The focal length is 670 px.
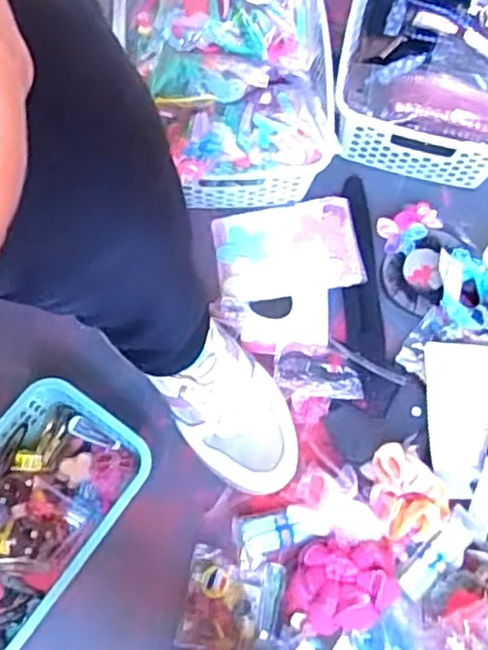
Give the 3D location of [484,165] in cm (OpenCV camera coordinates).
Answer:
(23.8, -15.9, 65.9)

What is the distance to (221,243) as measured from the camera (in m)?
0.682

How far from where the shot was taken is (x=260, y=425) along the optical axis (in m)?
0.584

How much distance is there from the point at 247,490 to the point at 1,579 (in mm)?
214

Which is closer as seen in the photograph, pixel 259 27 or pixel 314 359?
pixel 259 27

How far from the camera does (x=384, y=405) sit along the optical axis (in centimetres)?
61.8

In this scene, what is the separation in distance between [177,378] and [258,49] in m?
0.292

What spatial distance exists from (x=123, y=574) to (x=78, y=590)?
0.040 meters

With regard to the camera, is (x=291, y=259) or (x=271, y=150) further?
(x=291, y=259)

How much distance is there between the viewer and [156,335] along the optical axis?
47.4 centimetres

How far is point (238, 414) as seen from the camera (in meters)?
0.572

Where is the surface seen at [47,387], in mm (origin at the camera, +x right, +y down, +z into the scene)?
(-169, 53, 582)

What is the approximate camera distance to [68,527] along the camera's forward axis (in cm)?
59.4

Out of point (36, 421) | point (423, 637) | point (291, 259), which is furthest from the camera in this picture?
point (291, 259)

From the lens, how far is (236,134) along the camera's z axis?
576 mm

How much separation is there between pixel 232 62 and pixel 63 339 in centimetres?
30.1

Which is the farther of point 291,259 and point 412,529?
point 291,259

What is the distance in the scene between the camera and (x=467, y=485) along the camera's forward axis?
595 millimetres

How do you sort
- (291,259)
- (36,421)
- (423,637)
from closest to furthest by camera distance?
(423,637)
(36,421)
(291,259)

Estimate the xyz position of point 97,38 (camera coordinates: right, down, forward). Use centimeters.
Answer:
(-6.3, -12.3, 28.8)

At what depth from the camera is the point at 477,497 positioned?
0.585 metres

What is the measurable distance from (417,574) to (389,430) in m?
0.123

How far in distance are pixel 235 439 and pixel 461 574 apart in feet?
0.722
